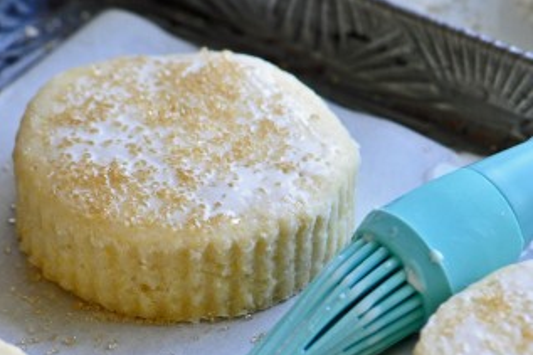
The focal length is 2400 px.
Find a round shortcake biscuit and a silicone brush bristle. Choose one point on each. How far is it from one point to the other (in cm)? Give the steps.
Round shortcake biscuit: pixel (182, 185), depth ≈ 49.7 cm
Silicone brush bristle: pixel (333, 325), depth ≈ 48.4 cm
Difference in the image plane ≈ 4.2 cm
Depth difference = 49.7 − 48.4 = 1.3 cm
Distance = √(difference in the image plane² + depth difference²) = √(4.2² + 1.3²) = 4.4 cm
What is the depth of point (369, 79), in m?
0.56
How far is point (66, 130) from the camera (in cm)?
51.3
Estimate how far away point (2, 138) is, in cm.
54.7
